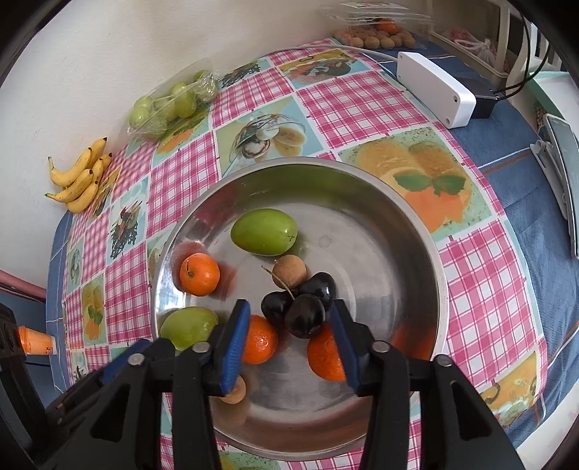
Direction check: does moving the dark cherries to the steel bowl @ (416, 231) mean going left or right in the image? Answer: right
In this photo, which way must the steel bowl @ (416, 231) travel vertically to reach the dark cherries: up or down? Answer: down
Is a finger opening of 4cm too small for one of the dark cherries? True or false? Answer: False.
